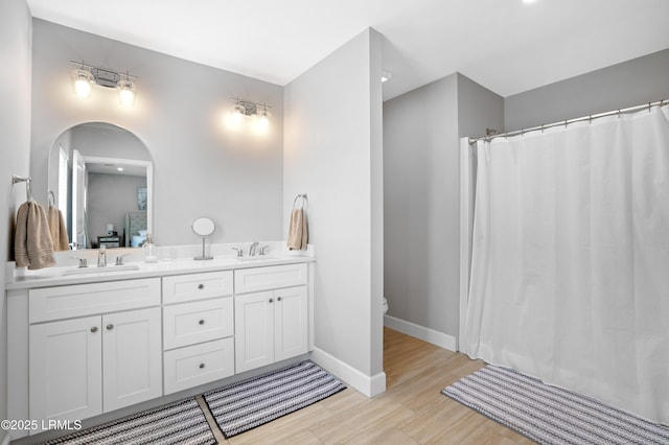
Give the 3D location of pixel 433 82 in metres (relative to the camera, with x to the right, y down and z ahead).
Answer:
(0.95, -1.35, 3.12)

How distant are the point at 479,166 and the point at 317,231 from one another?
1.51m

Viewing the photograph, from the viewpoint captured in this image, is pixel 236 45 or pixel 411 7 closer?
pixel 411 7

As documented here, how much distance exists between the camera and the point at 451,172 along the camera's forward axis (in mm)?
3004

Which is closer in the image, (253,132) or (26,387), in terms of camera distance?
(26,387)

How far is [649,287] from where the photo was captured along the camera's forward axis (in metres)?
2.00

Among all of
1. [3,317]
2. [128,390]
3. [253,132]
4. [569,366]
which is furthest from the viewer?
[253,132]

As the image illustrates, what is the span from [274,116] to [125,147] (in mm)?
1303

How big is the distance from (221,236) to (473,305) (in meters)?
2.29

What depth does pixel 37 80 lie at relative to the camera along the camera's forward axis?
2148 mm

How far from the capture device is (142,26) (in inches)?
88.9

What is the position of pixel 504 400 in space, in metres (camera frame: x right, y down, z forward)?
(1.13, 1.19, 2.17)

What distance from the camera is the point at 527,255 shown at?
2.56 metres

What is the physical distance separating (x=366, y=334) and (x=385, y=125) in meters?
2.32

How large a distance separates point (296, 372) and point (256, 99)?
243 cm

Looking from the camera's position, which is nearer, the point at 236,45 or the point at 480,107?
the point at 236,45

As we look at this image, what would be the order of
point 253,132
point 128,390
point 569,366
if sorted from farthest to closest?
point 253,132 > point 569,366 > point 128,390

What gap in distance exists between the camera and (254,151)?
304cm

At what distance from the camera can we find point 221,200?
286cm

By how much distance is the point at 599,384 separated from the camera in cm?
216

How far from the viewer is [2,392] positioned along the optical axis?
1595 millimetres

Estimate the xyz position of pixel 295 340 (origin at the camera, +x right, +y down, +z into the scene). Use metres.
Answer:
(-0.32, 0.96, 2.66)

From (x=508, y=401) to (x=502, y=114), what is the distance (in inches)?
109
